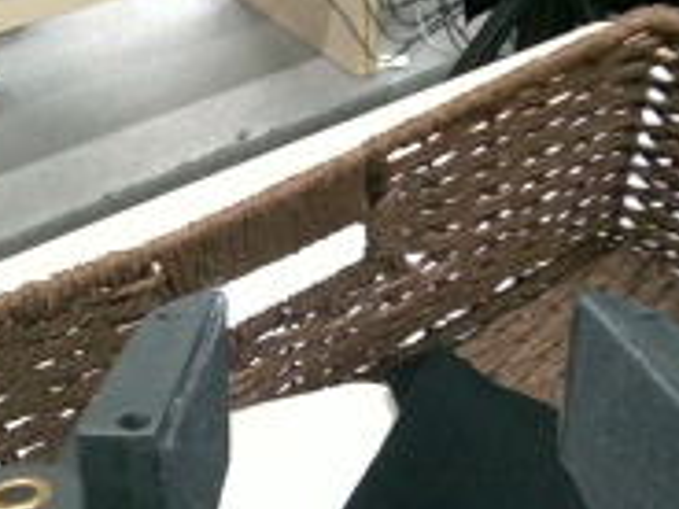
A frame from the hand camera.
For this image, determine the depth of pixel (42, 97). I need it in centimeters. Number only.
187.1

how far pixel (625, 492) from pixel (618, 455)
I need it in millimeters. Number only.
4

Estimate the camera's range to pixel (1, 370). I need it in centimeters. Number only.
23.7

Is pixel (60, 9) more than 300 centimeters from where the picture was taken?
no

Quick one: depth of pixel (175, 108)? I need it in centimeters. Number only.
181.2

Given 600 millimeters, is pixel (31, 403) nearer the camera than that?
yes

